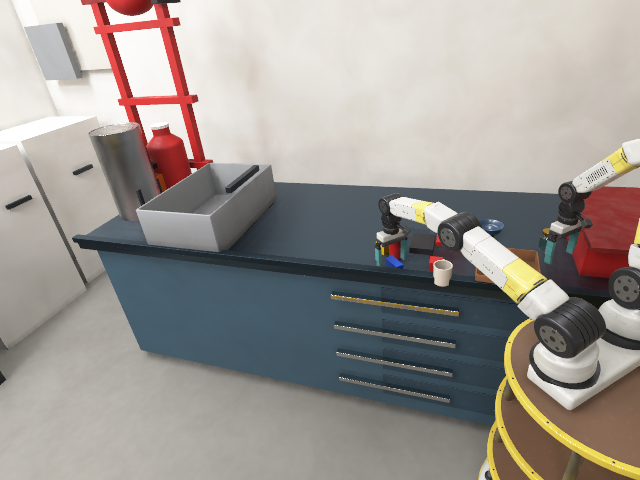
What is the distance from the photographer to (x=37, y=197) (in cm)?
290.2

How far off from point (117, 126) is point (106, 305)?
156.7 centimetres

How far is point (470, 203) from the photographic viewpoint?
2.11m

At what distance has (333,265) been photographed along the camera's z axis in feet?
5.48

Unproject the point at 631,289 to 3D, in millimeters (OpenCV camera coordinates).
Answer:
(863, 137, 1107)

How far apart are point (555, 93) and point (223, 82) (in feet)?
7.31

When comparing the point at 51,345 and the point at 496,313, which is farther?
the point at 51,345

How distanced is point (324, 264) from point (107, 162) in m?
1.35

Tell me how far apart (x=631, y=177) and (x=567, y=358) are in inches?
80.87

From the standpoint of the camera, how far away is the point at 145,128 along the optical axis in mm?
3438

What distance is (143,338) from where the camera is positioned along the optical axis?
2.54 metres

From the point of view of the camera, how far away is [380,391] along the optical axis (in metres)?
2.07

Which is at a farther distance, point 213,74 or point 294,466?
point 213,74

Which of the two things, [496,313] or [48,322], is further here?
[48,322]

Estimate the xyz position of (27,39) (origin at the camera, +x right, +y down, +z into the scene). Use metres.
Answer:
(-2.458, -1.685, 3.358)

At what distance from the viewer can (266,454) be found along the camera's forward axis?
196.2 cm

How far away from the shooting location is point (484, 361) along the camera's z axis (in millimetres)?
1751

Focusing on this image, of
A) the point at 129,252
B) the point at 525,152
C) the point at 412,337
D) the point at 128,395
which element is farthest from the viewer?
the point at 525,152

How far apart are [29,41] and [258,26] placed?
2148mm

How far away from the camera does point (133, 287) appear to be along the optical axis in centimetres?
229.8

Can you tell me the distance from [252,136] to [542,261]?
2282 millimetres

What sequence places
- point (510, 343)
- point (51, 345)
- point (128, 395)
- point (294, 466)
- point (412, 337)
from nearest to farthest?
point (510, 343) → point (412, 337) → point (294, 466) → point (128, 395) → point (51, 345)

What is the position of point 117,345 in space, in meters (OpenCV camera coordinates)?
(-1.388, 0.723, 2.739)
